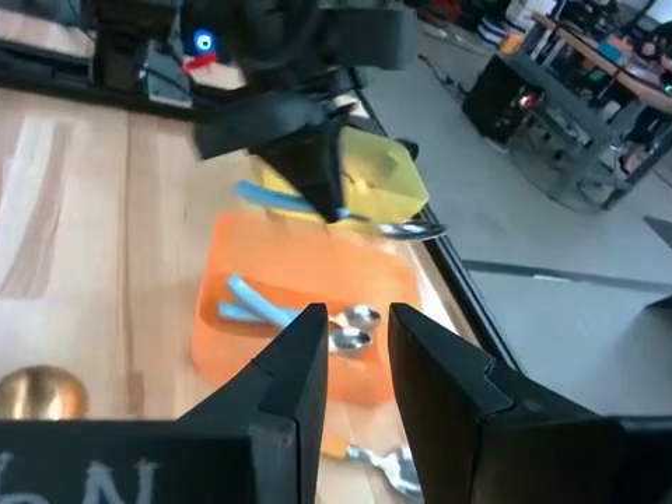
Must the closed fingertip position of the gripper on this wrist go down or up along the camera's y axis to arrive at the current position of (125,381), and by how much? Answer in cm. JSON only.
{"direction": "down", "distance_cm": 7.3}

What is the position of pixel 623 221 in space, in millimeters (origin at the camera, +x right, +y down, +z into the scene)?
(2110, -221, 3363)

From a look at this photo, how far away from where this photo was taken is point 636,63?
2948mm

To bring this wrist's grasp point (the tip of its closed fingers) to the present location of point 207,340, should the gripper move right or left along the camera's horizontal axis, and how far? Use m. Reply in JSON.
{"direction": "left", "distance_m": 0.097}

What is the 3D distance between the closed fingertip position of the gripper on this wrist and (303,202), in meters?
0.233

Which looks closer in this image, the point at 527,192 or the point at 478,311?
the point at 478,311

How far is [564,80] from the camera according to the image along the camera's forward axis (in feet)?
11.497

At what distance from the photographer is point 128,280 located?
1.229 ft

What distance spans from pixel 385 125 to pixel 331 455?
284.2cm

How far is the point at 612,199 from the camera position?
3380 millimetres

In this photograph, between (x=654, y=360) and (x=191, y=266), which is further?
(x=654, y=360)

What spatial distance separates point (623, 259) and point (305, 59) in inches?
127.35

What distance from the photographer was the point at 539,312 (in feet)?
7.056

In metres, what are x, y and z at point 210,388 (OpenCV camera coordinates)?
(-0.094, 0.102, 0.339)

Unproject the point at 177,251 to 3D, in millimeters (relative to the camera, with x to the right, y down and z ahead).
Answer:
(-147, -1, 417)

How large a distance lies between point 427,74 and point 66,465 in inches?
174.77

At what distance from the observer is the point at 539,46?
12.272 feet

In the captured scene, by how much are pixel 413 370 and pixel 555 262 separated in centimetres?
273.9

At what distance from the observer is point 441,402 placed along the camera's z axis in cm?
7.4

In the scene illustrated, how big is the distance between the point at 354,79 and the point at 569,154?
3647mm

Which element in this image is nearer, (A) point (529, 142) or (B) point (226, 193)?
(B) point (226, 193)

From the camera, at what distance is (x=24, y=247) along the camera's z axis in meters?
0.357

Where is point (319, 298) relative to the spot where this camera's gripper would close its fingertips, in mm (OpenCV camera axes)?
(-24, 28, 335)

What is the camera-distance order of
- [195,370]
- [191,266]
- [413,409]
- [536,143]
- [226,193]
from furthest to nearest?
[536,143]
[226,193]
[191,266]
[195,370]
[413,409]

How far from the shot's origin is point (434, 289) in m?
0.530

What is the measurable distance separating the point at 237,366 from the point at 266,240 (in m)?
0.118

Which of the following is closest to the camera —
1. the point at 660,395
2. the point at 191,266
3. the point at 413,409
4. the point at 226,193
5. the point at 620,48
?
the point at 413,409
